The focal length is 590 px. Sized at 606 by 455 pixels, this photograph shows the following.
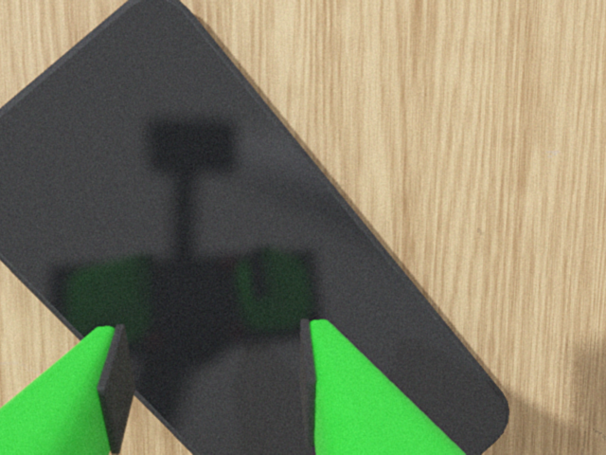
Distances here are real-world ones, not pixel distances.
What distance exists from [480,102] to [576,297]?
66mm

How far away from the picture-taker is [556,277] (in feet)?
0.589

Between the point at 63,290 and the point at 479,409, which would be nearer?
the point at 63,290

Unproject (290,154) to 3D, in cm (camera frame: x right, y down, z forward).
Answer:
(-0.3, -1.9, 15.2)

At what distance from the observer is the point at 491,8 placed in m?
0.165

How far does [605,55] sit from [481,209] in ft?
0.187

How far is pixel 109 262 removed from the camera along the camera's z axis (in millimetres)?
147

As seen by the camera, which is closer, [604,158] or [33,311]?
[33,311]

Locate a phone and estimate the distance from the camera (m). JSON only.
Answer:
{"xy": [199, 239], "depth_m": 0.151}

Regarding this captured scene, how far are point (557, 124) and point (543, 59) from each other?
0.019 meters

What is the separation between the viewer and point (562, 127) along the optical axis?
174 mm

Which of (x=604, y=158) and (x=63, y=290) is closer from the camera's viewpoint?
(x=63, y=290)

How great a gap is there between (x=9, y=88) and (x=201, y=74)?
0.159ft

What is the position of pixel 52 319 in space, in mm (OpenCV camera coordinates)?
(-67, 25, 155)

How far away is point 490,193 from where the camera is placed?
172 mm

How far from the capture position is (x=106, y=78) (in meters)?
0.142

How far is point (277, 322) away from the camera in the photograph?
0.157 metres

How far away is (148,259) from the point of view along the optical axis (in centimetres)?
14.9
